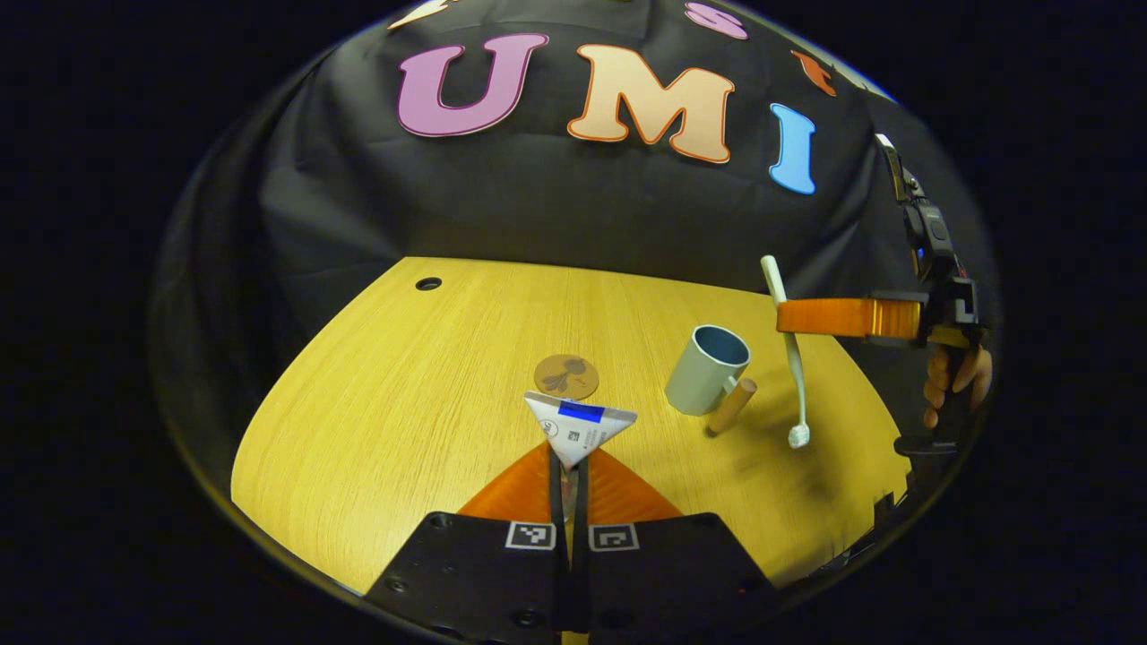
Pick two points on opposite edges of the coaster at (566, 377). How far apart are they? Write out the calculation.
Real span ≈ 8.2 cm
Edge pixels: (534, 372), (598, 380)
Span in the image = √((598 − 534)² + (380 − 372)²) = 64 px
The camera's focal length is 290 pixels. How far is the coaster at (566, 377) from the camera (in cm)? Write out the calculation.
Depth = focal length × real span / span in the image = 290 × 8.2 / 64 = 37.2 cm
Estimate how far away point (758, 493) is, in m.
0.22
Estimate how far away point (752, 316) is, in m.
0.56
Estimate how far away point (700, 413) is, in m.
0.31
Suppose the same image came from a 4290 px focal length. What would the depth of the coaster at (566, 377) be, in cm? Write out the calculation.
Depth = focal length × real span / span in the image = 4290 × 8.2 / 64 = 549.7 cm
